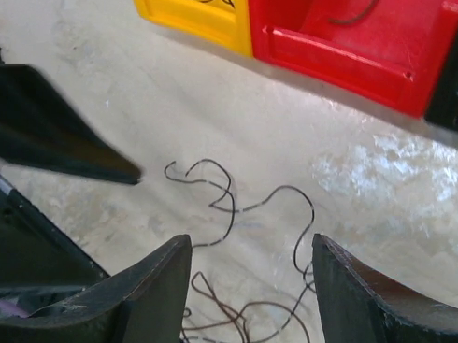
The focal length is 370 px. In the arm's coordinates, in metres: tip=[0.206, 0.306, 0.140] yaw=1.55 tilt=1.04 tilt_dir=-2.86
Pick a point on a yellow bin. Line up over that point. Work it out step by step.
Yellow bin: at (207, 16)
Spot straight below the gripper: (331, 238)
Offset right in the picture ≈ -0.070 m
Offset up in the picture ≈ 0.156 m
Picture right, in the arm's axes = (cos(yaw), sin(yaw)) = (cos(1.55), sin(1.55)) = (0.021, 1.000)
Picture up, in the arm's axes = (-sin(yaw), cos(yaw)) = (-1.000, 0.021)
Move = offset right × picture right + offset up × picture up = -0.070 × (0.021, 1.000) + 0.156 × (-1.000, 0.021) = (-0.157, -0.067) m
Goal = tip + move = (0.206, 0.306) + (-0.157, -0.067) = (0.049, 0.239) m
Length of the move = √((-0.157)² + (-0.067)²) = 0.171 m
Lined up to begin with (within 0.02 m)? 0.171 ≥ 0.02, so no
